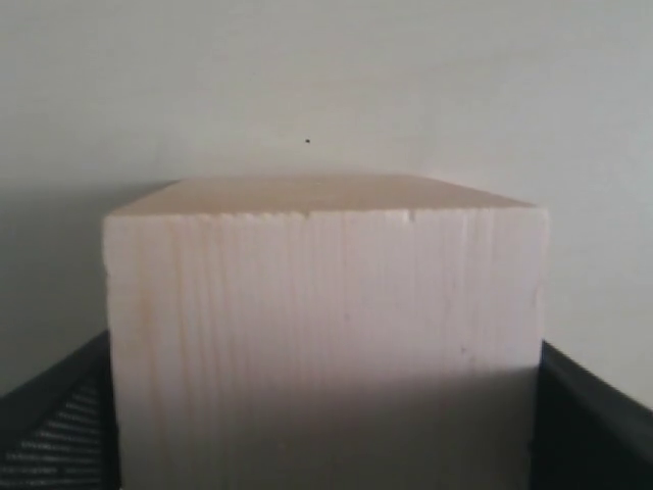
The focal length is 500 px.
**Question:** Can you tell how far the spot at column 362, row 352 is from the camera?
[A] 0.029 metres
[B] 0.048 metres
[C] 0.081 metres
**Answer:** C

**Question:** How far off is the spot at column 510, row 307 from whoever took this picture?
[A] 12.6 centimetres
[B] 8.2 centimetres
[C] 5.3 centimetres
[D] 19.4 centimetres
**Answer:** B

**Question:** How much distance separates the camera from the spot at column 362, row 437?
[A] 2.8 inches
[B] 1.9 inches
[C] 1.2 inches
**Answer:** A

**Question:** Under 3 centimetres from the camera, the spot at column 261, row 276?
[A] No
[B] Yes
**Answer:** A

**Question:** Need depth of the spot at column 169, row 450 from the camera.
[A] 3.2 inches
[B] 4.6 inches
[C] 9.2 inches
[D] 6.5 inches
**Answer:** A

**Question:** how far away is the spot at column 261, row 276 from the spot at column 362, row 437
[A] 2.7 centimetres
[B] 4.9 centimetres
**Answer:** A

